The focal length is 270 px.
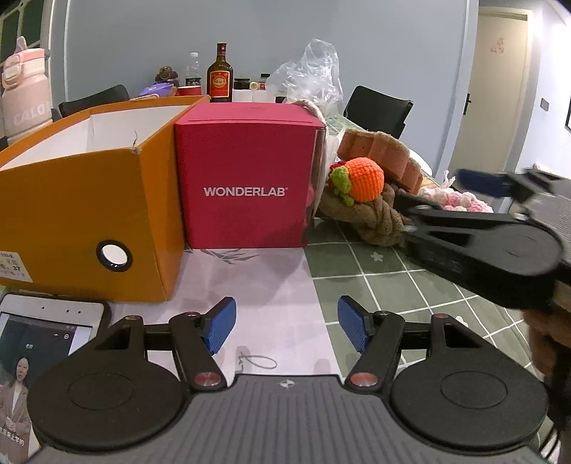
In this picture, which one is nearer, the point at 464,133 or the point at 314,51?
the point at 314,51

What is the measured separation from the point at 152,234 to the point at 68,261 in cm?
7.7

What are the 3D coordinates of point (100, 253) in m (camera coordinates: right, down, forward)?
(-0.122, 0.009, 0.145)

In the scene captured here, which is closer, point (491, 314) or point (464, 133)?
point (491, 314)

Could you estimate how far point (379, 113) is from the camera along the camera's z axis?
75.6 centimetres

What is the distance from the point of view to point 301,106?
262 mm

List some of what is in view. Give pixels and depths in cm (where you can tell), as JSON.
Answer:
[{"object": "tablet", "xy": [39, 350]}, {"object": "clear plastic bag", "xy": [310, 78]}, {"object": "dark bottle", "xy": [219, 76], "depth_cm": 80.7}, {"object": "red WONDERLAB box", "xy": [246, 182], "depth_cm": 20.8}, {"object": "brown knotted rope cushion", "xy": [375, 221]}, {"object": "open orange cardboard box", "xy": [82, 199], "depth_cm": 12.1}]

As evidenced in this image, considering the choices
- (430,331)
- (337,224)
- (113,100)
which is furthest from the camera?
(113,100)

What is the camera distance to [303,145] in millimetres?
196

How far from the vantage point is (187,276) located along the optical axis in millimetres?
212

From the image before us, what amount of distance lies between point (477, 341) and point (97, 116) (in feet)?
1.657

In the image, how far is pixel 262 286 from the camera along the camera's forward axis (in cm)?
21.2

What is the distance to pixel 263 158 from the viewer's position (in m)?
0.198

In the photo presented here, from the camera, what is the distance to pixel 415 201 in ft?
0.517

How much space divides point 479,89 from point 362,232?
9.281 feet

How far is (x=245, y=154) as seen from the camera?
0.194 m

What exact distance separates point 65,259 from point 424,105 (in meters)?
1.562

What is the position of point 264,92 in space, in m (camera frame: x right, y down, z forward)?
(-0.082, -0.588, 0.946)
